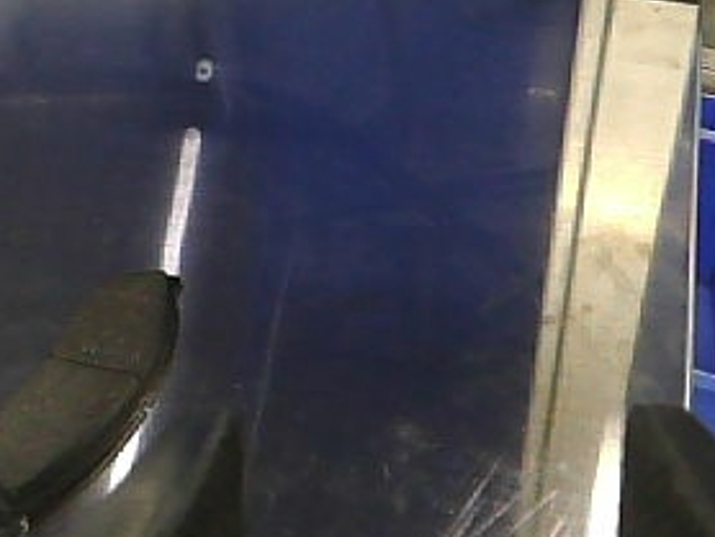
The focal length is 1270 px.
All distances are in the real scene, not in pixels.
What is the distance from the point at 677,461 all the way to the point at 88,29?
0.549 meters

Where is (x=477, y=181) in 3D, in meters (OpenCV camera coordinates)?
(0.050, -0.037, 0.528)

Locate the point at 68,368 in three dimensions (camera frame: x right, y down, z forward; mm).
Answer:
(-91, 32, 414)

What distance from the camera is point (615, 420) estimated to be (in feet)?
1.395

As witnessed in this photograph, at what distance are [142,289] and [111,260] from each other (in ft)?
0.086

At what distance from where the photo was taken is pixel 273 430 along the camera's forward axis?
1.340 ft

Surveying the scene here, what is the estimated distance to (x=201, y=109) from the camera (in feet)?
1.866

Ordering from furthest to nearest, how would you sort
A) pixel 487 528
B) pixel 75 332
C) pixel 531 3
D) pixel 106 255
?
pixel 531 3 → pixel 106 255 → pixel 75 332 → pixel 487 528

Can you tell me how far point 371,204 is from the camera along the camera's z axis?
0.517 metres

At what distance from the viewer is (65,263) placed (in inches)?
18.26

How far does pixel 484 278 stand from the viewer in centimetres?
48.0

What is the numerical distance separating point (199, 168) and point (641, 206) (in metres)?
0.179

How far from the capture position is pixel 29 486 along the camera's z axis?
37.1 cm

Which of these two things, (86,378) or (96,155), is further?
(96,155)

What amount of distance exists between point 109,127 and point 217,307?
0.396 ft

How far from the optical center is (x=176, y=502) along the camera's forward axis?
9.8 cm

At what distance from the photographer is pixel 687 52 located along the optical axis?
1.958 feet

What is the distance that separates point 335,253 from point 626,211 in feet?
0.391

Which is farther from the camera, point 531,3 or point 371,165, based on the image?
point 531,3

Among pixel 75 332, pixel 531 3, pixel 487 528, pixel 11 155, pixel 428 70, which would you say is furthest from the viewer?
pixel 531 3

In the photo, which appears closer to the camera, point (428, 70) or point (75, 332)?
point (75, 332)

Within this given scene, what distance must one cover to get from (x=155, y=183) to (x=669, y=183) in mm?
210

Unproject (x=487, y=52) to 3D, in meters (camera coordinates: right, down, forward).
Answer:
(0.062, -0.104, 0.605)
